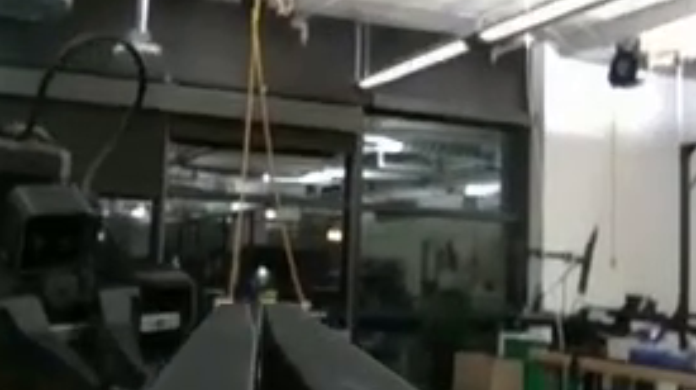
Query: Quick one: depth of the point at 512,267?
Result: The depth is 5773 millimeters.
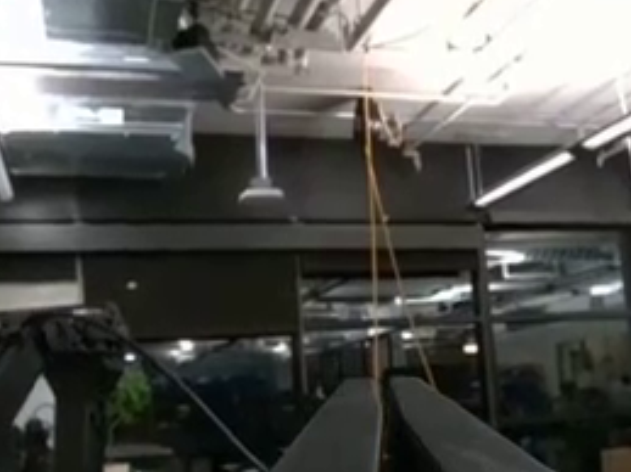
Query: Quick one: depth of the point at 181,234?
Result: The depth is 4900 millimeters.
